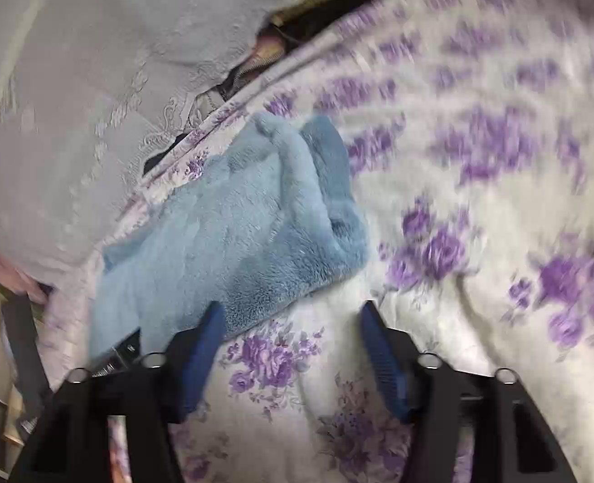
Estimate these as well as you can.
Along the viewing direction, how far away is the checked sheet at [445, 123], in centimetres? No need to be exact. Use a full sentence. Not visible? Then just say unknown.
unknown
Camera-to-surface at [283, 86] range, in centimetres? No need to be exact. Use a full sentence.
The camera sees the surface at [283, 86] at a depth of 31 centimetres.
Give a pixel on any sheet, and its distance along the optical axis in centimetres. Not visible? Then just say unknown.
[495, 199], 10 centimetres
